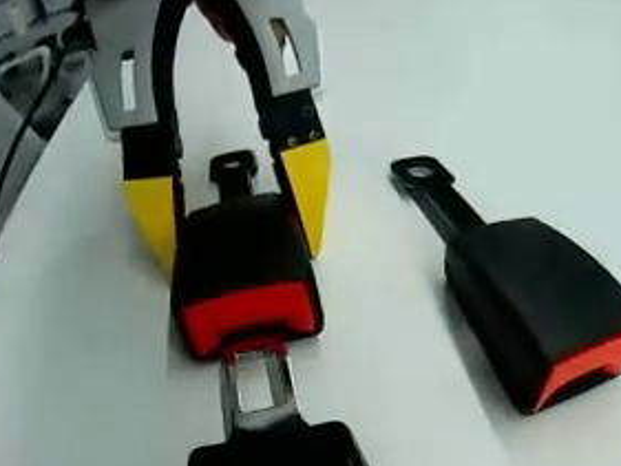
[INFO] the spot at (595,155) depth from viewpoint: 25.8 centimetres.
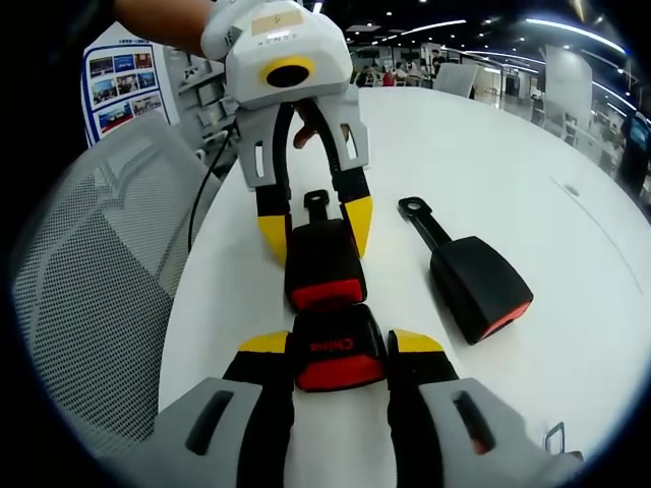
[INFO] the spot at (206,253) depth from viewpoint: 20.0 centimetres.
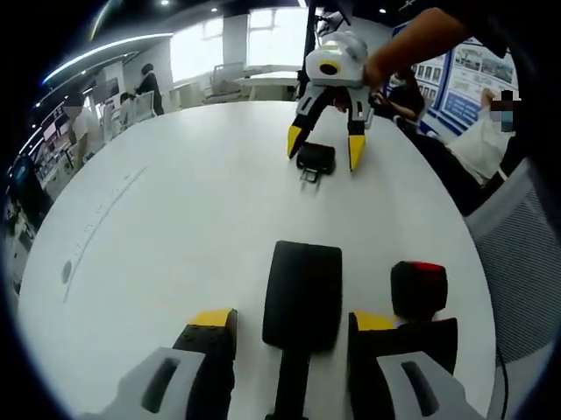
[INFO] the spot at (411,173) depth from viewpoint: 28.5 centimetres.
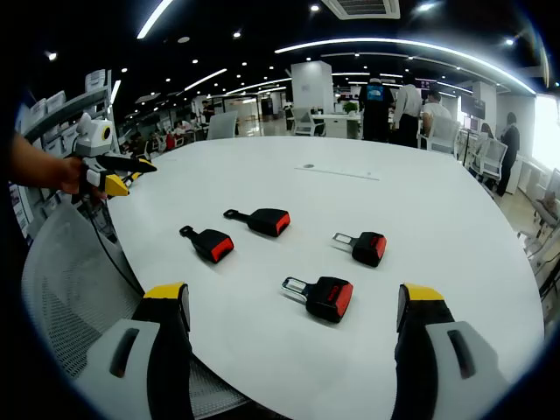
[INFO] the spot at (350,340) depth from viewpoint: 15.8 centimetres.
